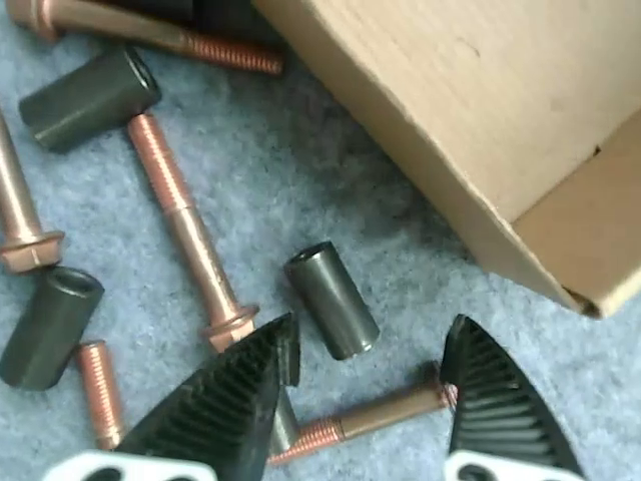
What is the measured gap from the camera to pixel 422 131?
0.10 metres

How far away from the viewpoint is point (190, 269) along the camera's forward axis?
13.8cm

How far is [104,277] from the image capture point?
5.71 inches

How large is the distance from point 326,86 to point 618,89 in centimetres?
9.6

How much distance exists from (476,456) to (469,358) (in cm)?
3.5

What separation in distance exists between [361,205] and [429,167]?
0.125 feet

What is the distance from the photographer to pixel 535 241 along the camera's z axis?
133 millimetres

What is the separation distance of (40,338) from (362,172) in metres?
0.11

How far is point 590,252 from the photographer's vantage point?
0.373 feet

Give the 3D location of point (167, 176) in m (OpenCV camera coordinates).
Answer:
(-0.048, -0.019, 0.134)

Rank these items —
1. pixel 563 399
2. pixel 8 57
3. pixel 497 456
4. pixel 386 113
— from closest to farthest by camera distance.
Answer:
pixel 497 456 → pixel 386 113 → pixel 8 57 → pixel 563 399

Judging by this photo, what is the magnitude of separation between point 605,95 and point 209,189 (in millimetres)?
132

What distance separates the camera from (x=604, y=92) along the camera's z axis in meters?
0.15

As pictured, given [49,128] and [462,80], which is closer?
[49,128]

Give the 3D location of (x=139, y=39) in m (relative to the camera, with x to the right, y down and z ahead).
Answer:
(-0.054, -0.057, 0.128)

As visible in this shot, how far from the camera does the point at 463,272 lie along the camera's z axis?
154 mm

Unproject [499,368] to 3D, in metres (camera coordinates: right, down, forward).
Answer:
(0.038, 0.029, 0.104)

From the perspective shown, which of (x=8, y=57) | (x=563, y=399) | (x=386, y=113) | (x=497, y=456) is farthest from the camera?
(x=563, y=399)

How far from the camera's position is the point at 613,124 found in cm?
14.9

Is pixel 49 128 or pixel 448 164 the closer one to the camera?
pixel 448 164

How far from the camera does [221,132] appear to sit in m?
0.14

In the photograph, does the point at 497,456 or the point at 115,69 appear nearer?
the point at 497,456
